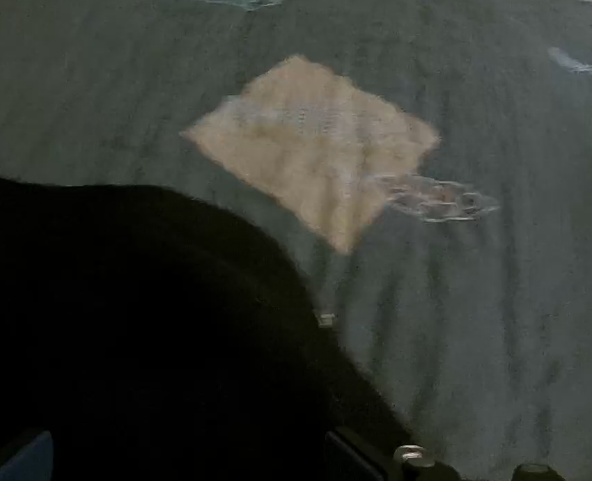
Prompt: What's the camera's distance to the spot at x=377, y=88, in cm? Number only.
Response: 51.6

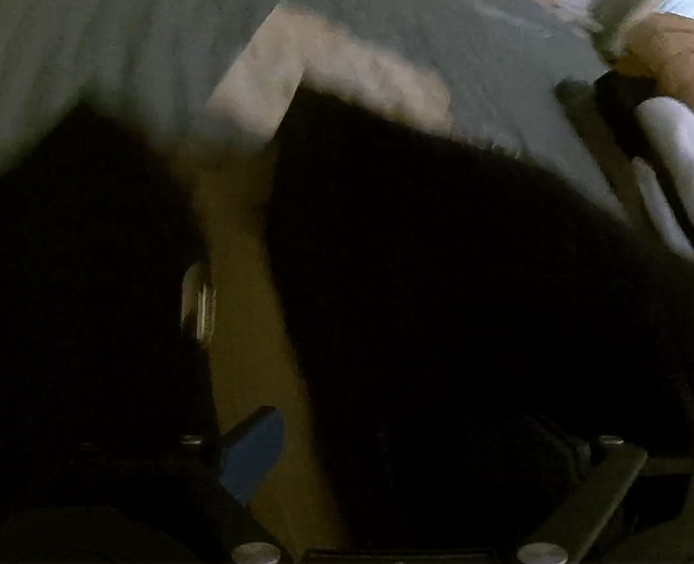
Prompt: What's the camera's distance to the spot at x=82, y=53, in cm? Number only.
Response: 27.4

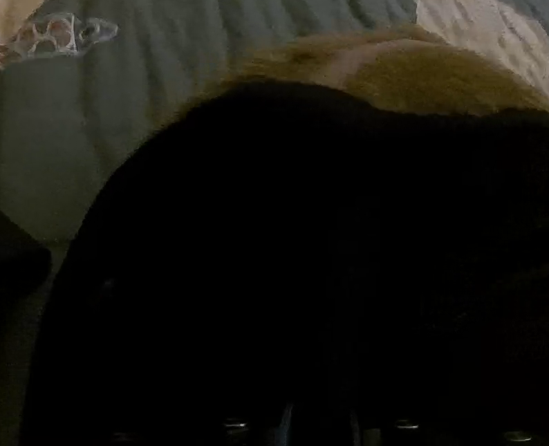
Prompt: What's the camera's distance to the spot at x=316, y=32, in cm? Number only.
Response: 39.8

